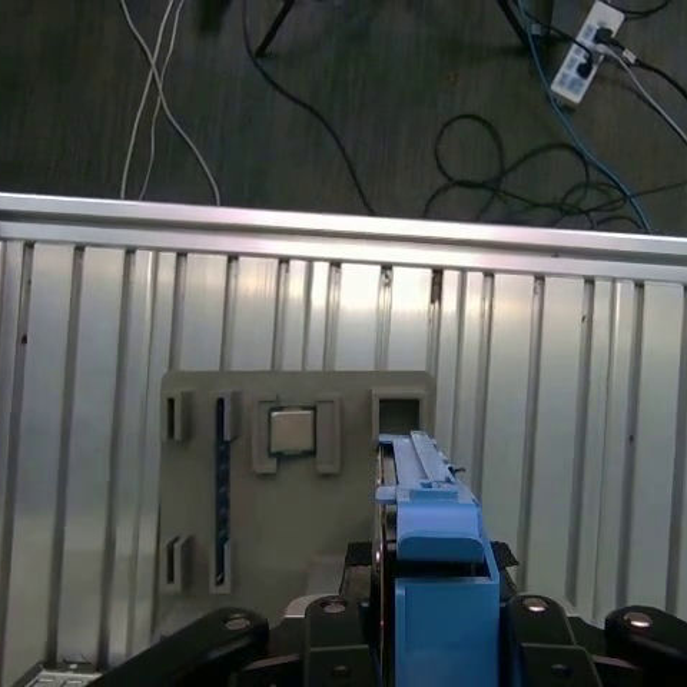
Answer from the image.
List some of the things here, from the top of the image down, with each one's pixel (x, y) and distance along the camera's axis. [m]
white power strip: [568, 86], 1.281 m
black cable: [571, 203], 1.297 m
gray plastic board: [266, 477], 0.431 m

